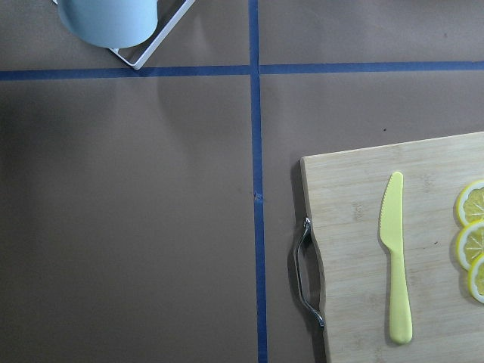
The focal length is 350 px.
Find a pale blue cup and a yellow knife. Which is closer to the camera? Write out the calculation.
Pale blue cup: pixel (104, 23), depth ≈ 25.1 cm
Yellow knife: pixel (390, 215), depth ≈ 35.7 cm
Comparison: 25.1 < 35.7
Answer: pale blue cup
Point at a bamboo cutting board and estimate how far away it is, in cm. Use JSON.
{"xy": [345, 181], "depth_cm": 35.7}
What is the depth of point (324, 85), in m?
0.370
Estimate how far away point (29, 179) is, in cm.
36.0
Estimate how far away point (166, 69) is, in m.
0.366
